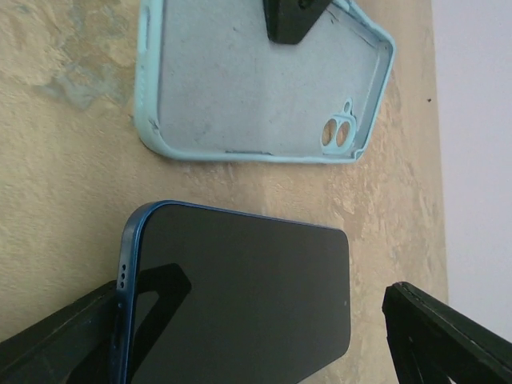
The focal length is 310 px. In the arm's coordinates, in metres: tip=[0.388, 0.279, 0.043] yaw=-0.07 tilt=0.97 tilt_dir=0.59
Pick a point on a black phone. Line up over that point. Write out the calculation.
Black phone: at (234, 298)
Going straight down, the gripper lands at: (214, 288)
Error right in the picture ≈ 0.009 m
Error up in the picture ≈ -0.004 m
Picture right, in the arm's axes = (cos(yaw), sin(yaw)) = (cos(-0.07), sin(-0.07)) = (0.998, -0.070)
Picture up, in the arm's axes = (-sin(yaw), cos(yaw)) = (0.070, 0.998)
Move = error right * picture right + error up * picture up = 0.009 * (0.998, -0.070) + (-0.004) * (0.070, 0.998) = (0.009, -0.005) m
Goal = tip + move = (0.388, 0.279) + (0.009, -0.005) = (0.397, 0.274) m
Distance to move = sqrt(0.009^2 + (-0.005)^2) = 0.010 m
Lined up before the move (within 0.02 m)? 0.010 < 0.02, so yes
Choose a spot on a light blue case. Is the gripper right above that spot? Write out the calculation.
Light blue case: at (225, 94)
Going straight down, the gripper lands at: (214, 288)
Error right in the picture ≈ 0.005 m
Error up in the picture ≈ 0.072 m
Picture right, in the arm's axes = (cos(yaw), sin(yaw)) = (cos(-0.07), sin(-0.07)) = (0.998, -0.070)
Picture up, in the arm's axes = (-sin(yaw), cos(yaw)) = (0.070, 0.998)
Move = error right * picture right + error up * picture up = 0.005 * (0.998, -0.070) + 0.072 * (0.070, 0.998) = (0.010, 0.072) m
Goal = tip + move = (0.388, 0.279) + (0.010, 0.072) = (0.398, 0.351) m
Distance to move = sqrt(0.010^2 + 0.072^2) = 0.073 m
Lined up (within 0.02 m)? 0.073 >= 0.02, so no
